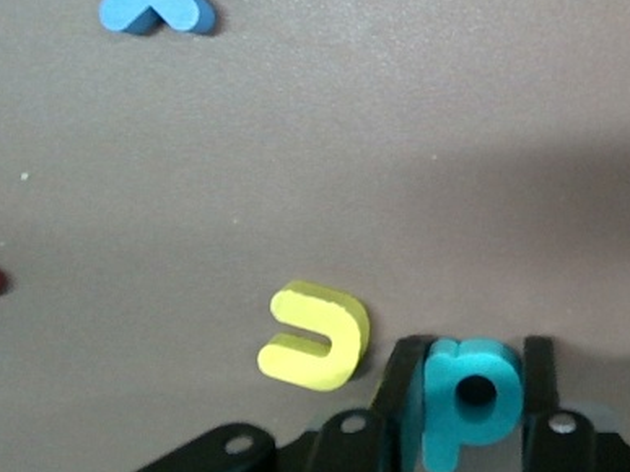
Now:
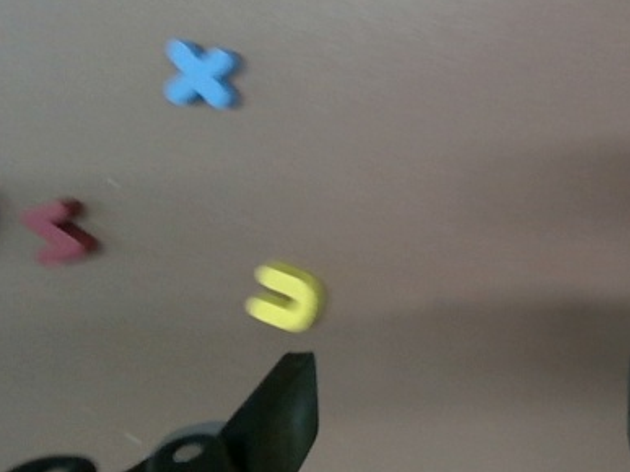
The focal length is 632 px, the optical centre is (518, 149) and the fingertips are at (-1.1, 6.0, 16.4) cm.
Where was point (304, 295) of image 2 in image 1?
[344, 330]
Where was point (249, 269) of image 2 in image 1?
[260, 297]
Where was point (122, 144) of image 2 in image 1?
[40, 107]
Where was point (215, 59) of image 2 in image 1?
out of view
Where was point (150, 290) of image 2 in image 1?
[102, 345]
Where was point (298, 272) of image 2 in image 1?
[335, 295]
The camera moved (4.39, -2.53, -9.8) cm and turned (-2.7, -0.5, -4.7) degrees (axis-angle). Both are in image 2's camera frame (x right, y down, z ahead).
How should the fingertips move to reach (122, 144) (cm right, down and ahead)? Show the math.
Match in image 1: (40, 107)
Lens distortion: small
With the camera's turn undone = (40, 107) rotated by (2.7, 0.5, 4.7) degrees = (52, 39)
Disparity in y = 39 − 144 = -105 px
Pixels from centre = 39 − 149 = -110 px
Depth = (focal length × move down − pixels from centre × move ahead) ÷ disparity = (632 × (-2.53) − (-110) × (-9.8)) ÷ (-105) = (-1598.96 − 1078) ÷ (-105) = -2676.96 ÷ (-105) = 25.5 cm
Right of the camera = (x − centre x) × depth ÷ focal length = (122 − 518) × 25.5 ÷ 632 = -16.0 cm
Down from the camera = (y − centre y) × depth ÷ focal length = (144 − 149) × 25.5 ÷ 632 = -0.2 cm
From the fingertips = (right, down, depth) − fingertips = (-16.0, -0.2, 25.5) − (-1.1, 6.0, 16.4) = (-14.9, -6.2, 9.1) cm
Between the fingers? no
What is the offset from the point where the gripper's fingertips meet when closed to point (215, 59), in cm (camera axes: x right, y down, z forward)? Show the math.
Match in image 1: out of view, so can't triangulate
Estimated depth ≈ 23.8 cm
Right of the camera = (x − centre x) × depth ÷ focal length = (215 − 518) × 23.8 ÷ 632 = -11.4 cm
Down from the camera = (y − centre y) × depth ÷ focal length = (59 − 149) × 23.8 ÷ 632 = -3.4 cm
From the fingertips = (right, down, depth) − fingertips = (-11.4, -3.4, 23.8) − (-1.1, 6.0, 16.4) = (-10.3, -9.4, 7.4) cm
Between the fingers? no
